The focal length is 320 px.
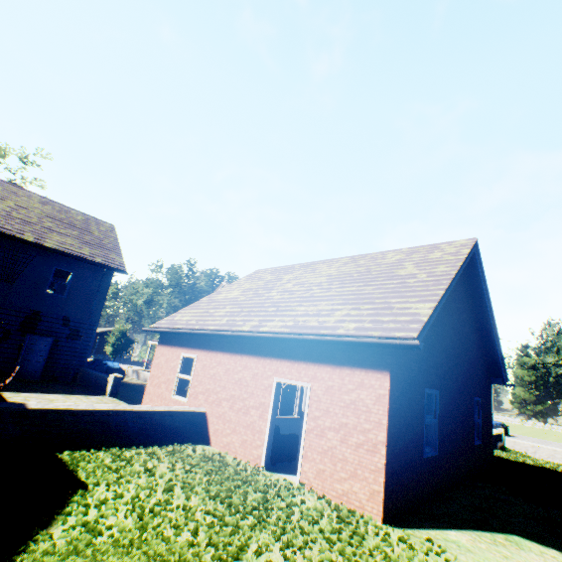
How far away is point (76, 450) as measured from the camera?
7.14 m

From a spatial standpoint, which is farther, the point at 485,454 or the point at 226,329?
the point at 485,454

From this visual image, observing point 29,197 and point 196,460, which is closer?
point 196,460

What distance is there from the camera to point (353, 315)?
8088 mm

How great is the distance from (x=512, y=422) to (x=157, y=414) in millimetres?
88729

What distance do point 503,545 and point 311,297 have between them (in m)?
7.15

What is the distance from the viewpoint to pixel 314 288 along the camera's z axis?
11485mm

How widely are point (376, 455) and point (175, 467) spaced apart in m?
4.27

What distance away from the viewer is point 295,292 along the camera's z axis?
38.6 feet

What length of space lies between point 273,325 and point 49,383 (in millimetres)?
14027

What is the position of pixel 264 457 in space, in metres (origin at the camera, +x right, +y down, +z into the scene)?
(-0.40, 4.47, 8.03)

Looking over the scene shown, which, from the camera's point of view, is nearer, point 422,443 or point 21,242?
point 422,443

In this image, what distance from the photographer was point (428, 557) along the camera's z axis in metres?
4.77

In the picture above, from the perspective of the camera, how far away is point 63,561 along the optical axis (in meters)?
3.50

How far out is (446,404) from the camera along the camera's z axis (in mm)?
9038

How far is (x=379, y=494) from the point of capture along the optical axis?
5.99 metres

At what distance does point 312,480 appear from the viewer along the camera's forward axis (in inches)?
275

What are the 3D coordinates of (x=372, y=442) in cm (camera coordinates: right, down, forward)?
(186, 326, 636)

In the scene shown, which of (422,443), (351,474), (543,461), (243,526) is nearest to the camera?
(243,526)

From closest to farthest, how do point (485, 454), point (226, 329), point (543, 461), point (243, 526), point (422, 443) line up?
1. point (243, 526)
2. point (422, 443)
3. point (226, 329)
4. point (485, 454)
5. point (543, 461)

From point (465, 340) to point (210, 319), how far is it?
9.17m

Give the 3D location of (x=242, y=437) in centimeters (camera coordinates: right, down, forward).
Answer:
(-103, 431, 874)

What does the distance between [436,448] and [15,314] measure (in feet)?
65.1
